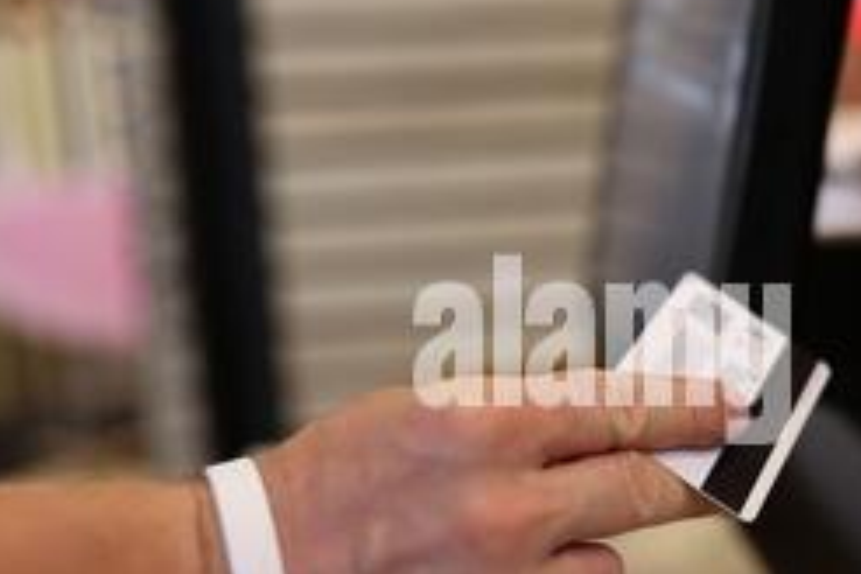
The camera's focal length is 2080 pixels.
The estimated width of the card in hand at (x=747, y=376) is 59 mm.
